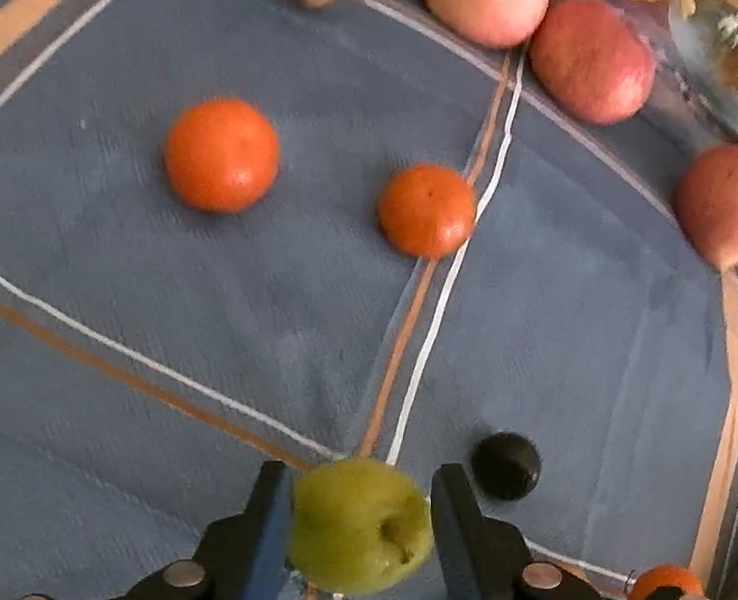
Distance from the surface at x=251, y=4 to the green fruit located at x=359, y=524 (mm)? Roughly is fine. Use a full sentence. From the green fruit located at x=359, y=524 to the surface at x=251, y=4 it is 228 mm.
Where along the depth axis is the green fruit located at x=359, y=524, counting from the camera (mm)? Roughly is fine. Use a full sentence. From where the picture was taken, the green fruit located at x=359, y=524 is about 111 mm away.
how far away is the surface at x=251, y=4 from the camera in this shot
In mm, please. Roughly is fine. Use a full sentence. The photo places the surface at x=251, y=4 at a depth of 217 mm.
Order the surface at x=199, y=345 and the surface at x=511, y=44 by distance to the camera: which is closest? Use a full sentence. Between the surface at x=199, y=345 and the surface at x=511, y=44, the lens is nearest to the surface at x=199, y=345.
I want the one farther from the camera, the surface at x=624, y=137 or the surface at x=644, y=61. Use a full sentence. From the camera's viewpoint, the farther of the surface at x=624, y=137 and the surface at x=644, y=61 is the surface at x=624, y=137.
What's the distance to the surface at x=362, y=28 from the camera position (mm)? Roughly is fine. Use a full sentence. From where the picture was taken, the surface at x=362, y=28 is about 238 mm away.
